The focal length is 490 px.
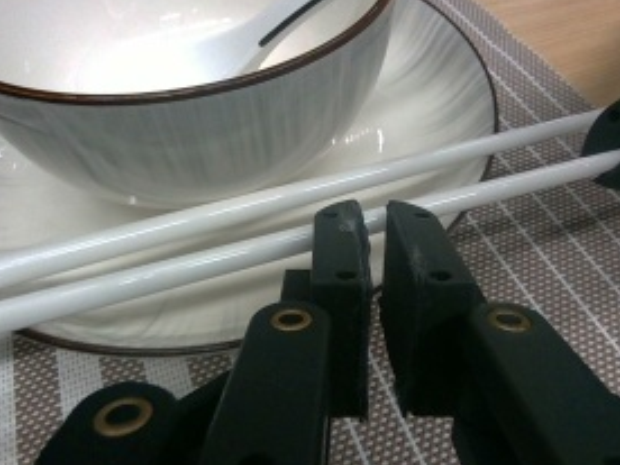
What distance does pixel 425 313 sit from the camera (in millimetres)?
72

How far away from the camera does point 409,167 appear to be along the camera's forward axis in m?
0.110

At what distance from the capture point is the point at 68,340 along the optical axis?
10.7cm

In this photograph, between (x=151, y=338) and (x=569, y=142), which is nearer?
(x=151, y=338)

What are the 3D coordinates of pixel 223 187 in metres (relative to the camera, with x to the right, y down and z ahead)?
(-0.018, -0.010, 0.106)

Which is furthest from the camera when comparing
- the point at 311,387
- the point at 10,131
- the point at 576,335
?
the point at 576,335

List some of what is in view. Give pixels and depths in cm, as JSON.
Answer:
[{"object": "chopsticks", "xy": [183, 268], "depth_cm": 9.3}]

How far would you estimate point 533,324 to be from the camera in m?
0.066

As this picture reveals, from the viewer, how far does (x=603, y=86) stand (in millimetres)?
198

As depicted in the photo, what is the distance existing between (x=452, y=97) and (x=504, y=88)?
0.046 m

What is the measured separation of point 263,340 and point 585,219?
13.7 centimetres

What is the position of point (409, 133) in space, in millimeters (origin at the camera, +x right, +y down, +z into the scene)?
(36, -35, 172)

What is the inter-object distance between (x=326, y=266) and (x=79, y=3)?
126mm

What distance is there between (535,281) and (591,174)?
0.138 ft

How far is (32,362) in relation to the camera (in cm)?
13.9

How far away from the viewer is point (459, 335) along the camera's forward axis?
2.81 inches

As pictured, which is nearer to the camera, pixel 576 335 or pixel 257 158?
pixel 257 158

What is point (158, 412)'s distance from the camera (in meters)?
0.056
